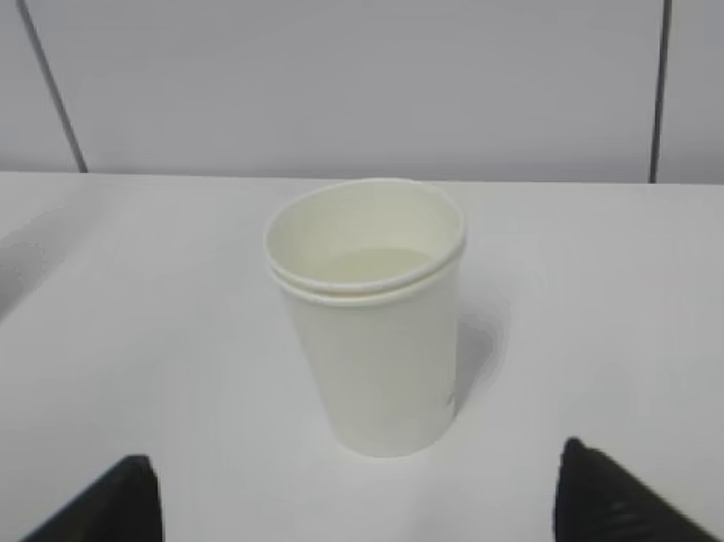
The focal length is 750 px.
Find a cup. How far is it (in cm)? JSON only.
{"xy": [371, 313], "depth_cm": 24.0}
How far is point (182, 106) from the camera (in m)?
0.524
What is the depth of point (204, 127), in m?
0.529
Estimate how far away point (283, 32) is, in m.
0.469
